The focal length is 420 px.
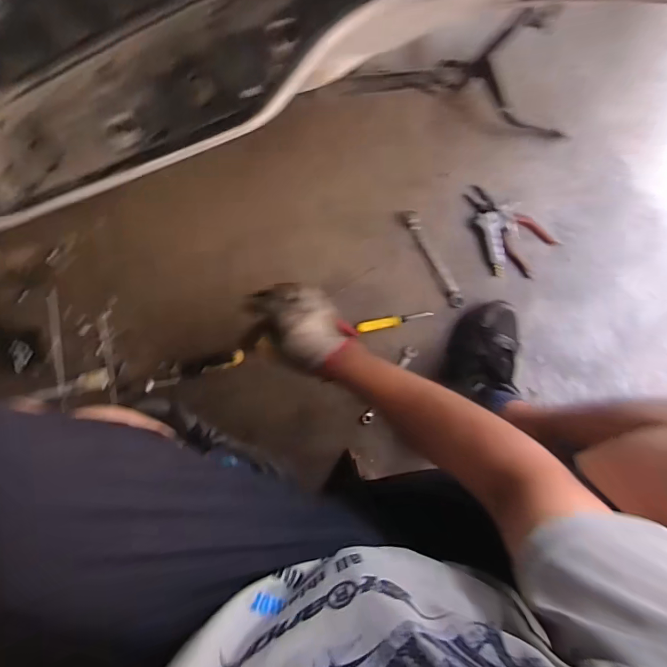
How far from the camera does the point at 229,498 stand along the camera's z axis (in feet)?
1.279

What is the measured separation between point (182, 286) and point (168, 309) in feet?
0.152

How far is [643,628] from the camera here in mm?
241

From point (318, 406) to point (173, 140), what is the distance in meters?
0.502

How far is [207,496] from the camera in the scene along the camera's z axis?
382 mm

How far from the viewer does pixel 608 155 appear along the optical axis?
773 mm

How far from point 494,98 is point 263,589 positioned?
79.5 centimetres

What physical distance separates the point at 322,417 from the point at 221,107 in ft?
1.739

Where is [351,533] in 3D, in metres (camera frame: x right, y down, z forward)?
(0.018, 0.203, 0.423)

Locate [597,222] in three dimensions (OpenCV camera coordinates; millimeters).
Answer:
(529, -223, 837)

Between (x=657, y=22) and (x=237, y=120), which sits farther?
(x=657, y=22)

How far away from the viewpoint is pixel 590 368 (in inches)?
32.50

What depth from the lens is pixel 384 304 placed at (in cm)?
74.9

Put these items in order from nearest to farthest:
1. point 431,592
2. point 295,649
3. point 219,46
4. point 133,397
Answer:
point 295,649 → point 431,592 → point 219,46 → point 133,397

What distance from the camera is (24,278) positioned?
2.128ft

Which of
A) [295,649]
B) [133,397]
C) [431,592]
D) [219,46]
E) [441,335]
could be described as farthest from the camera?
[441,335]

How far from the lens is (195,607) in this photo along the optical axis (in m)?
0.356

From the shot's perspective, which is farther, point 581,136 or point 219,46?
point 581,136

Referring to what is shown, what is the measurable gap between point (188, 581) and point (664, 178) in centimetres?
117.8

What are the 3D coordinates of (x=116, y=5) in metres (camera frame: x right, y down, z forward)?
(-0.184, -0.278, 0.353)

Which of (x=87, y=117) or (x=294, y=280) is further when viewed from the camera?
(x=294, y=280)

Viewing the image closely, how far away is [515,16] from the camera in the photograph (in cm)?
63.1

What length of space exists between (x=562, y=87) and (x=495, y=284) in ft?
1.317
